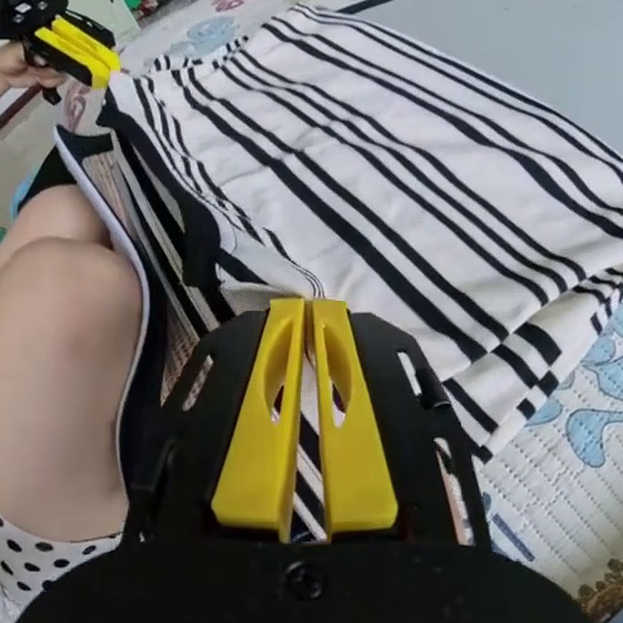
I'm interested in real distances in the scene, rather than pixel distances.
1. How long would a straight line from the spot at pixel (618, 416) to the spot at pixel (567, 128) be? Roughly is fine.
40 centimeters
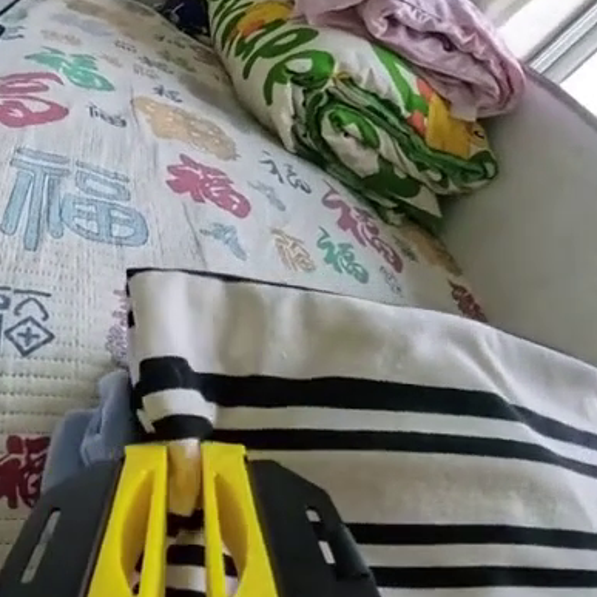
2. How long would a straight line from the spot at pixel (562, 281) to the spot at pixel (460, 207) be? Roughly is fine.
55 centimeters
